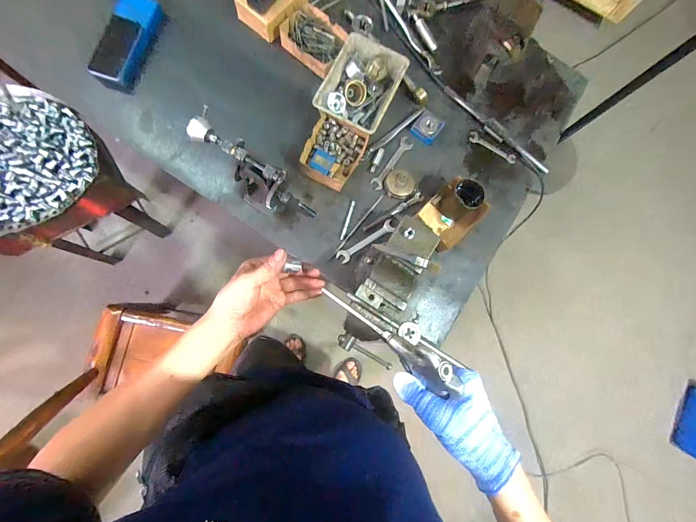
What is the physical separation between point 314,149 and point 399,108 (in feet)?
0.879

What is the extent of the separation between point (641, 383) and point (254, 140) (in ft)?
6.556

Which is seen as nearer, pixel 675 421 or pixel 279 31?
pixel 279 31

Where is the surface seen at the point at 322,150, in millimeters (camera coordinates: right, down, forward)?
(-68, -290, 822)

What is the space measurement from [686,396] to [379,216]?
1.863 meters

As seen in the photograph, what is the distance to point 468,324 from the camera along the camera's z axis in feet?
4.975

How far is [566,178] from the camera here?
66.71 inches

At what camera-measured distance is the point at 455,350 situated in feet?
5.017

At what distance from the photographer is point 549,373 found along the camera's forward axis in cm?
147.5

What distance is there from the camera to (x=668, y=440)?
1469mm

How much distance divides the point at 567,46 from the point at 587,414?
2.057 meters

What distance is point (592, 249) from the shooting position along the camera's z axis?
6.166 feet

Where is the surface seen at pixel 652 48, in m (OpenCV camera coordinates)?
(1.031, -0.722, 1.062)

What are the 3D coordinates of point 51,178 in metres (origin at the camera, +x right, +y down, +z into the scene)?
(-0.731, -0.203, 0.773)

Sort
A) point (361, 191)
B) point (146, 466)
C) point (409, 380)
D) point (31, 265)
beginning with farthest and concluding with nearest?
1. point (31, 265)
2. point (361, 191)
3. point (146, 466)
4. point (409, 380)

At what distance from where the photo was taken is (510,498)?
28.4 centimetres

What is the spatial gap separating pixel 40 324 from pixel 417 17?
6.234 feet

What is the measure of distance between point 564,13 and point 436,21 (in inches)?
59.83

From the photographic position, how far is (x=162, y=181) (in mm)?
1406

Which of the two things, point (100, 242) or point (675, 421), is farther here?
point (675, 421)

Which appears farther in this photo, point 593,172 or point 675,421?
point 593,172

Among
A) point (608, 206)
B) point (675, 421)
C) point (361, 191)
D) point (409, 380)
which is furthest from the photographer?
point (608, 206)

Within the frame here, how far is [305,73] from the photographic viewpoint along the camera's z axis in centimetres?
85.4
